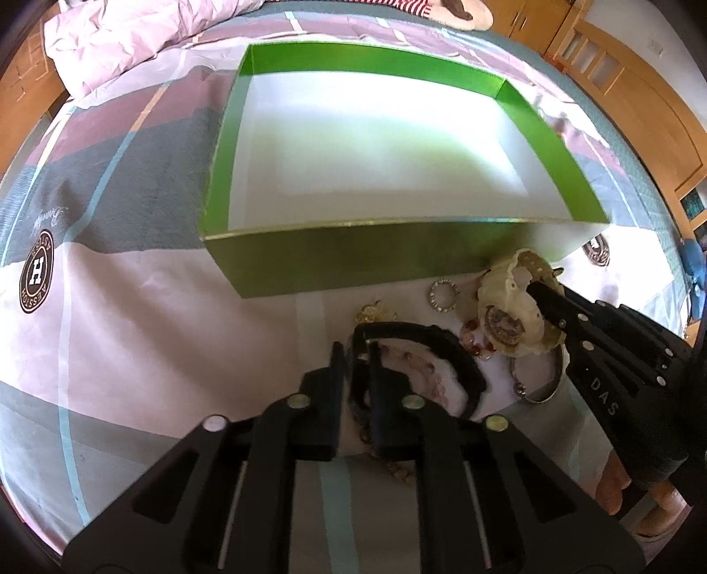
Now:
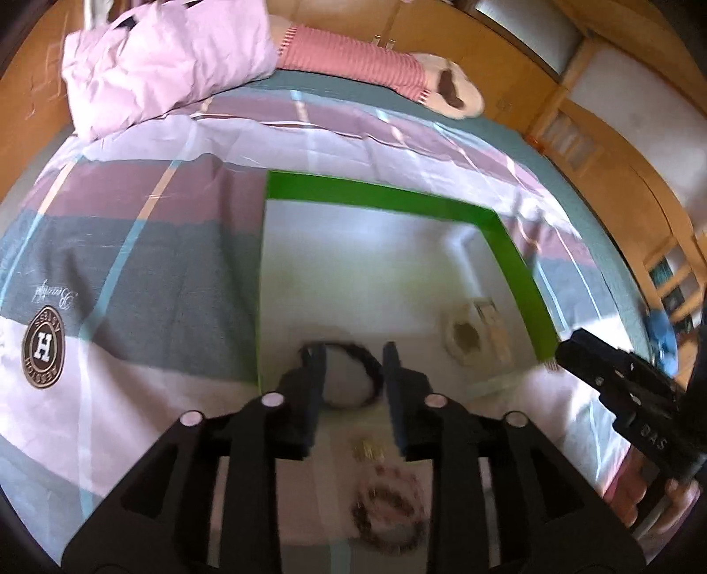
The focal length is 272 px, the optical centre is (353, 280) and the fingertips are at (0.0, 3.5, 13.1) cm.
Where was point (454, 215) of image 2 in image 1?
[467, 84]
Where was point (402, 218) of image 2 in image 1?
[405, 83]
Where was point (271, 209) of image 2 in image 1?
[259, 85]
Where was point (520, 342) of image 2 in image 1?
[555, 211]
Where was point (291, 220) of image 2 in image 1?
[283, 94]
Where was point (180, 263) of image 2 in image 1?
[165, 151]
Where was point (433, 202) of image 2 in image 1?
[441, 66]
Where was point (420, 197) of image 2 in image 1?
[424, 59]
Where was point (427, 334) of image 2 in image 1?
[448, 192]
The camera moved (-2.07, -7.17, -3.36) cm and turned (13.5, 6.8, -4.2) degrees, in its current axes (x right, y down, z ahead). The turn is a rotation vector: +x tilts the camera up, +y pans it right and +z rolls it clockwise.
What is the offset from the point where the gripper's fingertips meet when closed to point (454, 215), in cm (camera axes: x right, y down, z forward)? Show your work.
Same point in image 1: (467, 84)
Lens distortion: too large to triangulate
Depth by eye ≈ 30.9 cm
Right of the camera ≈ 12.4 cm
Down from the camera ≈ -7.9 cm
Offset = (right, down, depth) - fingertips = (12.4, -7.9, 30.9) - (0.0, 3.5, 13.1) = (12.4, -11.4, 17.8) cm
Between the fingers? no
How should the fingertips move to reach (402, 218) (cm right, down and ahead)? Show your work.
Same point in image 1: (405, 83)
Lens distortion: too large to triangulate
Depth by eye ≈ 30.0 cm
Right of the camera ≈ 5.6 cm
Down from the camera ≈ -7.1 cm
Offset = (right, down, depth) - fingertips = (5.6, -7.1, 30.0) - (0.0, 3.5, 13.1) = (5.6, -10.6, 16.9) cm
Between the fingers? no
